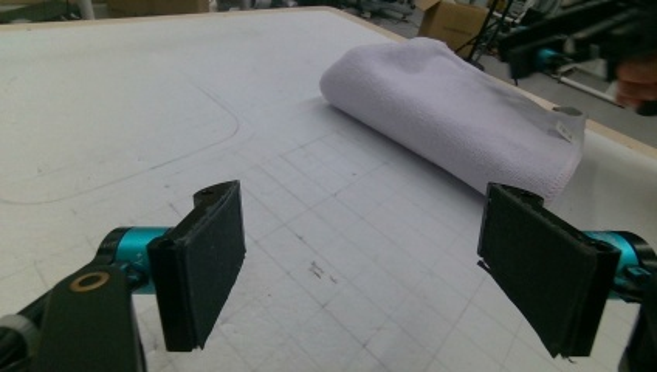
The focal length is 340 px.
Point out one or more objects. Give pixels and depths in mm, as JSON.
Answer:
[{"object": "towel", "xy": [457, 117], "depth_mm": 232}, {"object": "mat", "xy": [333, 254], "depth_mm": 175}]

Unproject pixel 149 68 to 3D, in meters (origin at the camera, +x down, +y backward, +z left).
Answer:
(-0.100, -0.286, 0.154)

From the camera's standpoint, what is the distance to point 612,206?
26.6 cm

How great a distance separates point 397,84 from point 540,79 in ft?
9.937

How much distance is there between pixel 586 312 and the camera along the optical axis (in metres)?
0.064

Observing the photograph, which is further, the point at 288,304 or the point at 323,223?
the point at 323,223

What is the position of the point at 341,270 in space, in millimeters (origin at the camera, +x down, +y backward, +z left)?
(42, -168, -6)

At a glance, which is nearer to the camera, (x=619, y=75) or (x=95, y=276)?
(x=95, y=276)

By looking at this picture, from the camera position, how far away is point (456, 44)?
2615mm

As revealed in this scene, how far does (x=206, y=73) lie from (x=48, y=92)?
0.376ft

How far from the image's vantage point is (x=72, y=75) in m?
0.255

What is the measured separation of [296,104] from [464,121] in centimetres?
13.7

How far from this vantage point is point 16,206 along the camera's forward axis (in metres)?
0.159

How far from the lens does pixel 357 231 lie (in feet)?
0.625

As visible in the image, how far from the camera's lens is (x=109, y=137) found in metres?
0.210

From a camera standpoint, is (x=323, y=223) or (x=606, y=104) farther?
(x=606, y=104)

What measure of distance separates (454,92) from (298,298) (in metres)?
0.206

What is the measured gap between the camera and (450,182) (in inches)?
9.69
